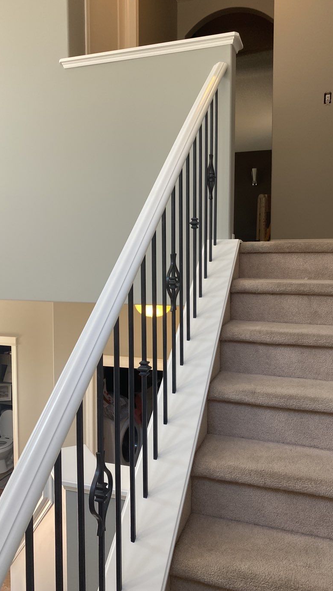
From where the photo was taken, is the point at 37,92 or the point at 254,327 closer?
the point at 254,327

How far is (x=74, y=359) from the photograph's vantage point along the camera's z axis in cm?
103

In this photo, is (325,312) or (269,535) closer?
(269,535)

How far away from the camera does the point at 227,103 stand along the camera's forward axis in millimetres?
2680

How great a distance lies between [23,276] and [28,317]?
2.42m

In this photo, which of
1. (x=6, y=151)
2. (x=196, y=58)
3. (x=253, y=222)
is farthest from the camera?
(x=253, y=222)

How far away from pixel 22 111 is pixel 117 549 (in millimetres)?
2927

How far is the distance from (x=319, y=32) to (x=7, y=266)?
323cm

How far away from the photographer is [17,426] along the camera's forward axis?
222 inches

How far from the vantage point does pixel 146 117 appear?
114 inches

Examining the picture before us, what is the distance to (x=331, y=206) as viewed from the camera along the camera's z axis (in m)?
4.01

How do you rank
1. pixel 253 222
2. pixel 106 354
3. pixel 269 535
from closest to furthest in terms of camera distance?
pixel 269 535, pixel 106 354, pixel 253 222

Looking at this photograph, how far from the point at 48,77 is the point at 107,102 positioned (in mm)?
519

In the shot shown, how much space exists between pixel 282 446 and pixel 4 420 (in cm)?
623

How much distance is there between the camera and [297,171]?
411 cm

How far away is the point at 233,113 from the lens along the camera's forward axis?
2.77 metres

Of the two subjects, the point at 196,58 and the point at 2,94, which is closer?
the point at 196,58

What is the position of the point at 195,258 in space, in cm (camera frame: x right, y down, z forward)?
(13, -16, 204)

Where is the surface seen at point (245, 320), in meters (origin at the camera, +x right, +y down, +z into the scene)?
(0.38, 0.12, 2.24)

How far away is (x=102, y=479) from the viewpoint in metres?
1.08

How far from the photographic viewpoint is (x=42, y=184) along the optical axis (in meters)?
3.17

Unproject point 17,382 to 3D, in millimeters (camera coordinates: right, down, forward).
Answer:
(-1800, 1052, 5614)

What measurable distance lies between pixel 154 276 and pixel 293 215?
294 cm
